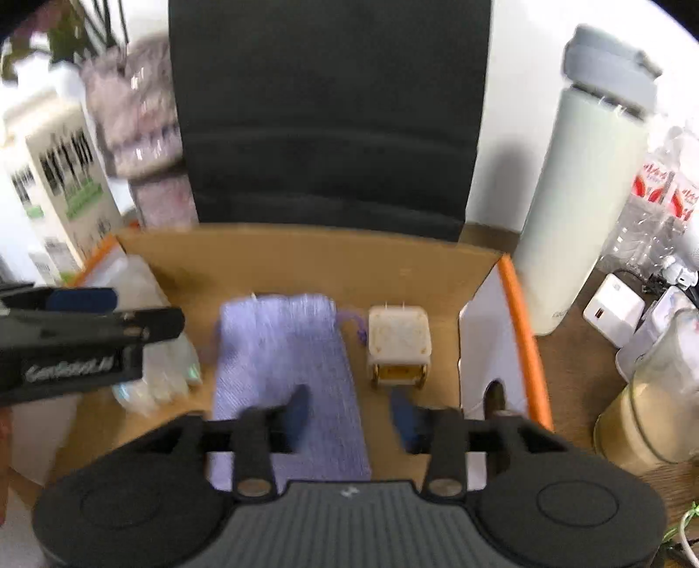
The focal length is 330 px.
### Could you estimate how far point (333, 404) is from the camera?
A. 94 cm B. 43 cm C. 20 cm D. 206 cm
C. 20 cm

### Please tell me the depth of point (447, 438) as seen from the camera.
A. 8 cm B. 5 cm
A. 8 cm

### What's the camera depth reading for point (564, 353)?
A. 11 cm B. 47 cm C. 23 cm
C. 23 cm

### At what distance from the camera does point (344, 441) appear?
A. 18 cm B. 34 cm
A. 18 cm

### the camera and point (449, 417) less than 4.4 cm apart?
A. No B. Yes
A. No

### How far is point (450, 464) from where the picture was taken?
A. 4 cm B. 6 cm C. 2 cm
B. 6 cm

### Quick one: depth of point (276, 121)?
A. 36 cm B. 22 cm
B. 22 cm

